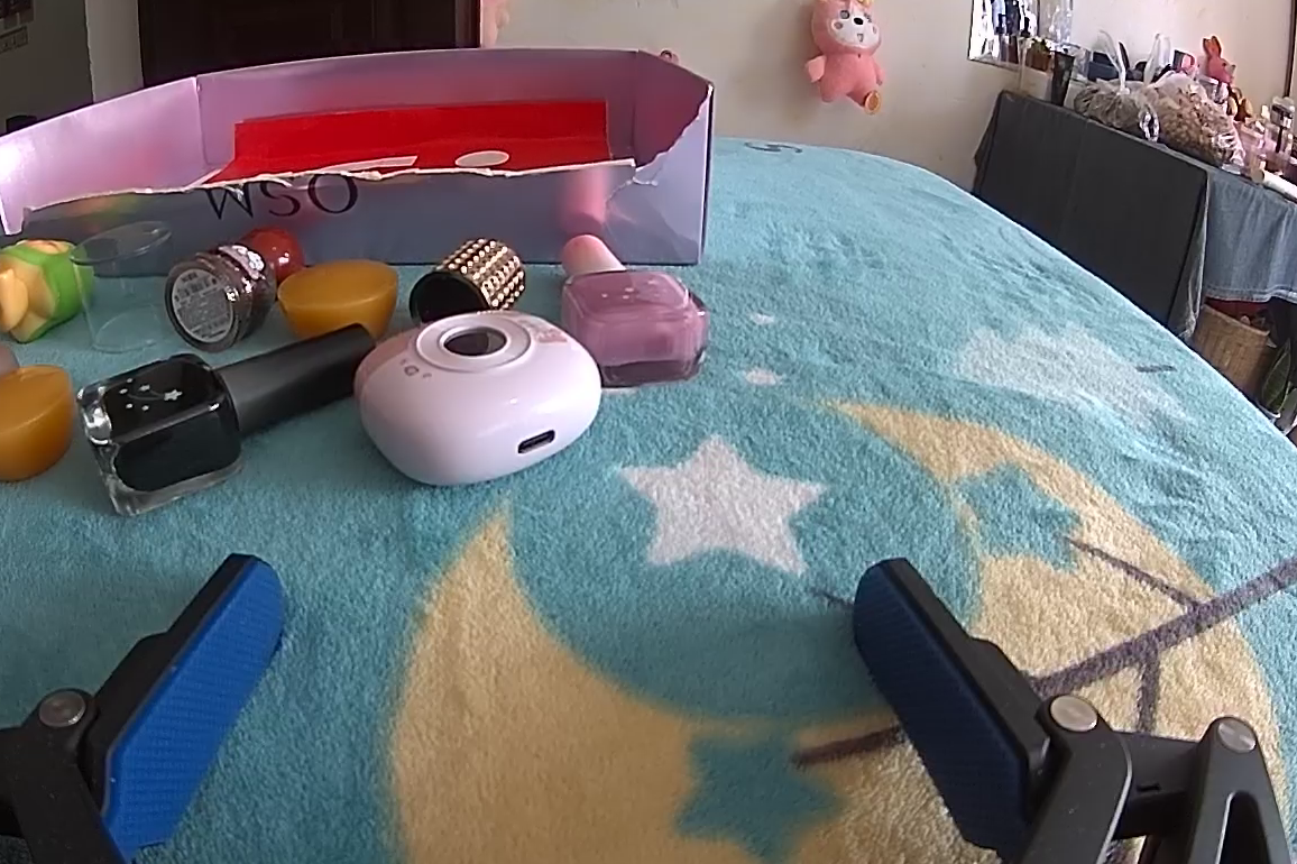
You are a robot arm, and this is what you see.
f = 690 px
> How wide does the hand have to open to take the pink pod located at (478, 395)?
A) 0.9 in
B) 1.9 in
B
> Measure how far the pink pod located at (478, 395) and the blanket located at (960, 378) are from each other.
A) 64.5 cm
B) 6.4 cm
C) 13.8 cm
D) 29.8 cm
C
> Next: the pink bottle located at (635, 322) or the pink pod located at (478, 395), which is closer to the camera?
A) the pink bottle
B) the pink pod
B
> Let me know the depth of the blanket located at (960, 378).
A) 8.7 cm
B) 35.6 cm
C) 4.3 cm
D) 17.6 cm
D
